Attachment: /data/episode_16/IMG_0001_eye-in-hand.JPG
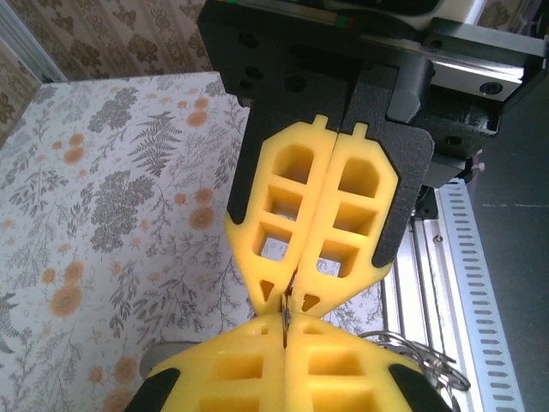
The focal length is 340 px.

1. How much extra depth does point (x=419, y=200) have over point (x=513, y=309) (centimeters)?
7.4cm.
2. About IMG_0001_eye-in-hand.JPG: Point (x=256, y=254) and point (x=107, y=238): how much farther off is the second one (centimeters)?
40.9cm.
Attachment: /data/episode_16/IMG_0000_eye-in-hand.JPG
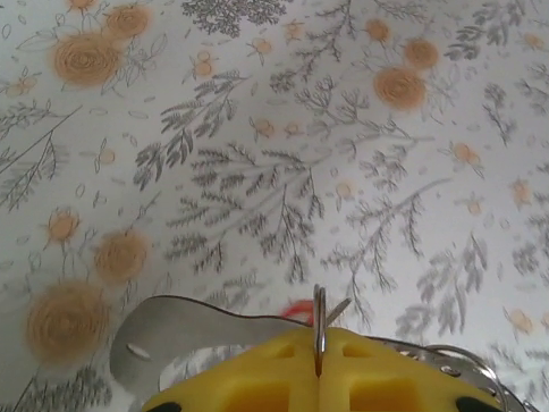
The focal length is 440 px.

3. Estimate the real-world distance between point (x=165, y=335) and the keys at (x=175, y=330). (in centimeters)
0.6cm.
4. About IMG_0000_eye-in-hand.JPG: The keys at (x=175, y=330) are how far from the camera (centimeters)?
24.4cm.
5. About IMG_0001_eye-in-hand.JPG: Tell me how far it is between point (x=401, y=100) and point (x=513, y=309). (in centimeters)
41.4cm.
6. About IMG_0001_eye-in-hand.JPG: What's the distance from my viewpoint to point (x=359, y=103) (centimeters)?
9.3cm.
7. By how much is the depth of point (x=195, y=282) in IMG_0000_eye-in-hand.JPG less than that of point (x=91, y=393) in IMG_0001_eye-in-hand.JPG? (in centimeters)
14.6cm.
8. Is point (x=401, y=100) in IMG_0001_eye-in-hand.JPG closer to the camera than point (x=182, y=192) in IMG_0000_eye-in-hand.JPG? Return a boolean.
True
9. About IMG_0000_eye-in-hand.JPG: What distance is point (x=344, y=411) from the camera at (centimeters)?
6.2cm.
